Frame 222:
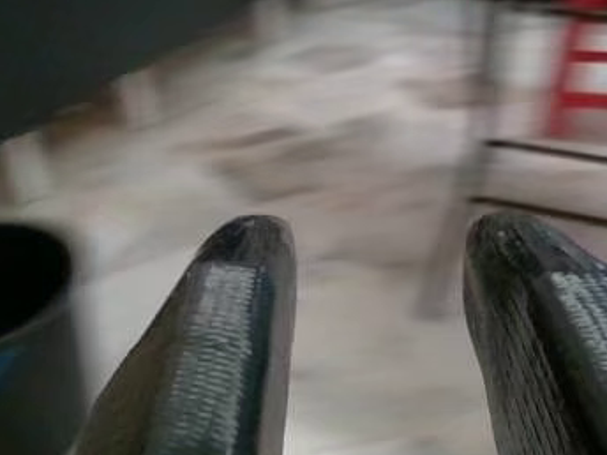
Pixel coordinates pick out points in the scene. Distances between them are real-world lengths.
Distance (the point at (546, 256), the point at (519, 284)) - 0.005 m
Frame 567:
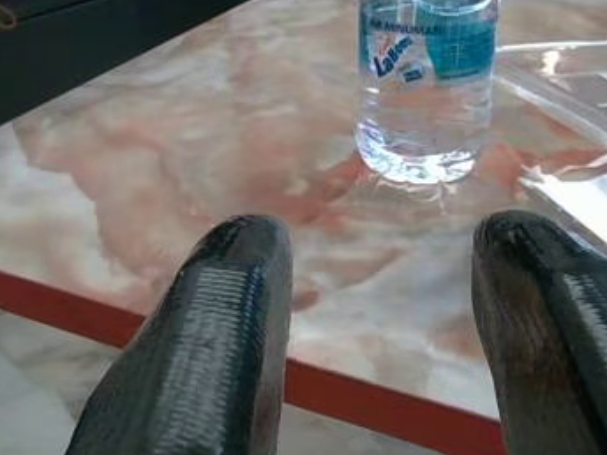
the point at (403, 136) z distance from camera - 0.284 m
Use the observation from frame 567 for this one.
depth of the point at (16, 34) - 1.092 m
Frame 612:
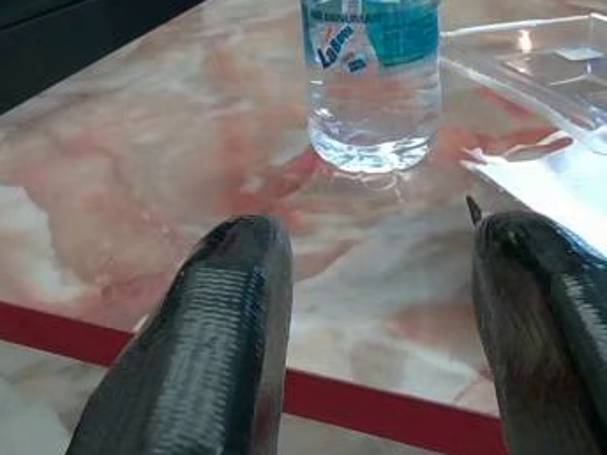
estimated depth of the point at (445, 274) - 0.227 m
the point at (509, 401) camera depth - 0.085 m
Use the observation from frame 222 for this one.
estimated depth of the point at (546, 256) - 0.076 m
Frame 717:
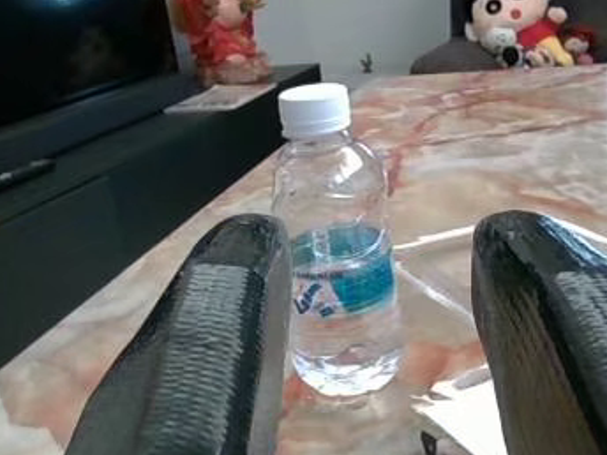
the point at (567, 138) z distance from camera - 0.651 m
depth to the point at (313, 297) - 0.318 m
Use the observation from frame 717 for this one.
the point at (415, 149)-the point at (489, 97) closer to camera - The point at (415, 149)
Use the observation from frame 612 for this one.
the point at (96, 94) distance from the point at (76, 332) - 0.194 m
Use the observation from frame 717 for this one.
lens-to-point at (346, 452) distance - 0.301 m
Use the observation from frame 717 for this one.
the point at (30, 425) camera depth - 0.355 m
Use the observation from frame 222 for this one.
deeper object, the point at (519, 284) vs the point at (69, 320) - The point at (69, 320)
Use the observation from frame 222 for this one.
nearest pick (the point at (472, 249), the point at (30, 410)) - The point at (472, 249)
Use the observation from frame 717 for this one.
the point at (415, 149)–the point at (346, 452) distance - 0.426 m
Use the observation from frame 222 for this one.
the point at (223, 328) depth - 0.066 m
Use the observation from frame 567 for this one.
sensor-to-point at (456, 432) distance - 0.193 m
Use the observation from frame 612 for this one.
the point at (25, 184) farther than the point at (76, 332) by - 0.073 m
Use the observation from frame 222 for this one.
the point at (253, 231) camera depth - 0.086 m
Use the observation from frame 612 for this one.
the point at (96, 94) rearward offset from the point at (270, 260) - 0.305 m
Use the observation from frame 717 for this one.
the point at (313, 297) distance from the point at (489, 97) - 0.601 m
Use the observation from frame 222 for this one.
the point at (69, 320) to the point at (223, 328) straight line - 0.953 m
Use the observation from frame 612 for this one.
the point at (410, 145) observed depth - 0.283 m
